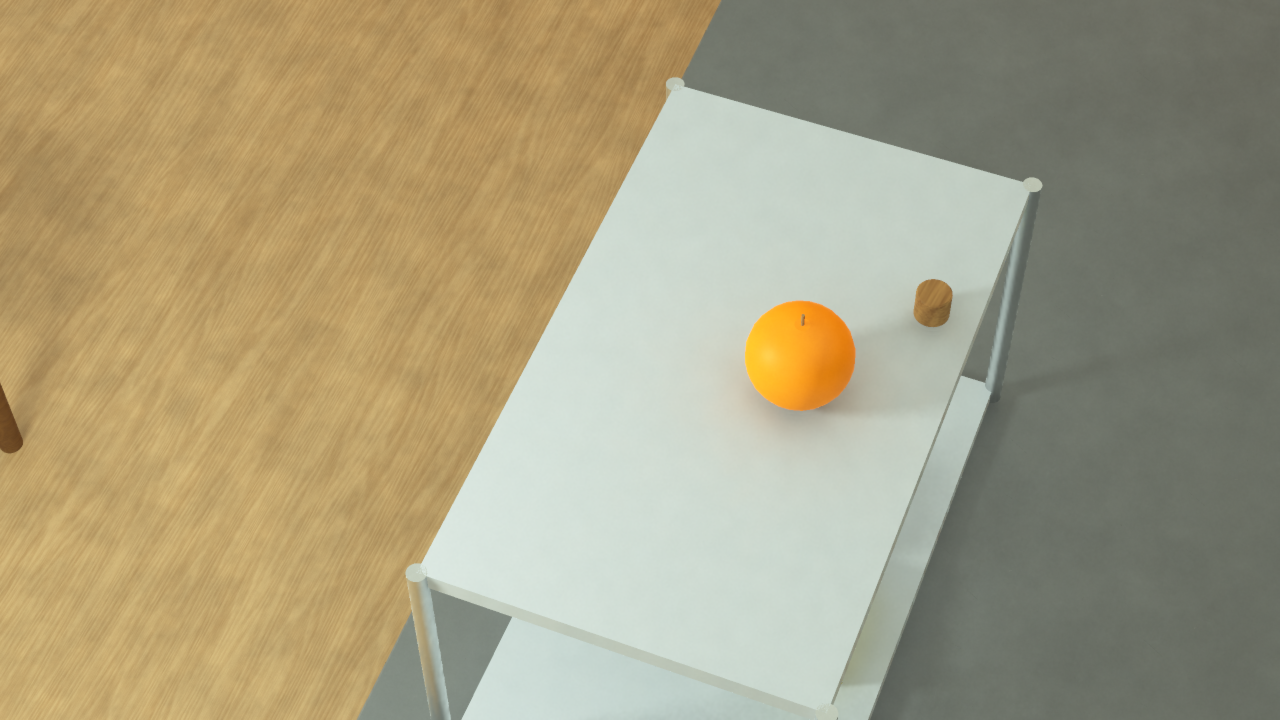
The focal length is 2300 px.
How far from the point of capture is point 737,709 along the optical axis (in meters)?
1.783

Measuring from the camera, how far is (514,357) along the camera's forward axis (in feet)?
9.215

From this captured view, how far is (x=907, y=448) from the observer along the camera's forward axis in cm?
161.3

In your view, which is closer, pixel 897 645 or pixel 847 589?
pixel 847 589

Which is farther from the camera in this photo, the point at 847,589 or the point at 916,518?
the point at 916,518

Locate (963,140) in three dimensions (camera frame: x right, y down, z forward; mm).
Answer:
(304, -206, 2156)

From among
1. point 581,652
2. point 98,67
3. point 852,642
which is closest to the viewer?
point 852,642

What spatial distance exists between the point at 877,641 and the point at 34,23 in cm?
182.0

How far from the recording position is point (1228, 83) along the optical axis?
2.197 metres

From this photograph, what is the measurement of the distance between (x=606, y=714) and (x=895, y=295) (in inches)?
15.62

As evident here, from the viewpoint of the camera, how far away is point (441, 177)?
298.5 centimetres

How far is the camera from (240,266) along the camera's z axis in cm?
289.9

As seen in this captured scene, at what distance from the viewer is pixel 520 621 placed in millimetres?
1832

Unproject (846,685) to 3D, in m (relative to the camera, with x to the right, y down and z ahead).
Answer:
(0.161, 0.254, 1.795)

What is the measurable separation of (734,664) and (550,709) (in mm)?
312

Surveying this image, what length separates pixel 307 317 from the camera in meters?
2.849

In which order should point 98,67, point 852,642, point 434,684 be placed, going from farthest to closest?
point 98,67, point 434,684, point 852,642

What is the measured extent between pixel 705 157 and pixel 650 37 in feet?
4.544

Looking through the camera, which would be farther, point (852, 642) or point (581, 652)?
point (581, 652)

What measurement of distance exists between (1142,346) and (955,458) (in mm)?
218

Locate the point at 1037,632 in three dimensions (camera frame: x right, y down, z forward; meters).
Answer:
(0.318, 0.218, 1.839)

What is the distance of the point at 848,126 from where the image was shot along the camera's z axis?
2.168 metres

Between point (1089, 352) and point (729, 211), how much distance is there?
0.430 m
